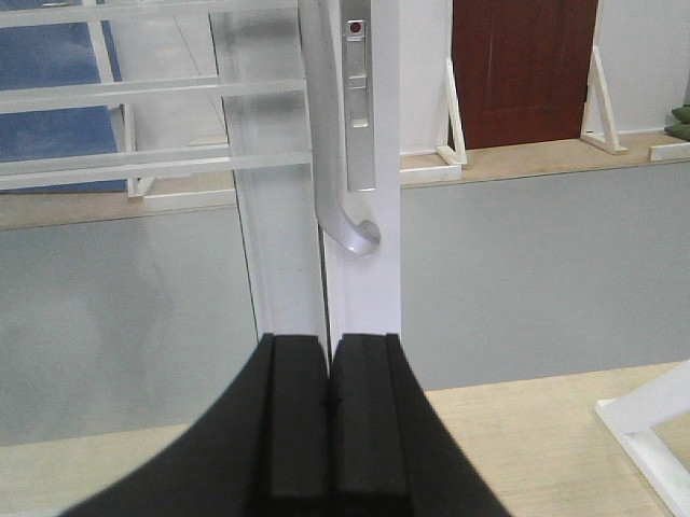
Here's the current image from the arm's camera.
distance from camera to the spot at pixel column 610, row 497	106 centimetres
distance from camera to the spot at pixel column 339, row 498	7 centimetres
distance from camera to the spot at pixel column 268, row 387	9 centimetres
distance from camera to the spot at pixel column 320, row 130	44 centimetres
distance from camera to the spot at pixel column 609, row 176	282 centimetres
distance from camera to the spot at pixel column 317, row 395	9 centimetres
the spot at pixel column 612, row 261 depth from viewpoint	200 centimetres
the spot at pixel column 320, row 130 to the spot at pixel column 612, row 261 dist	189 centimetres
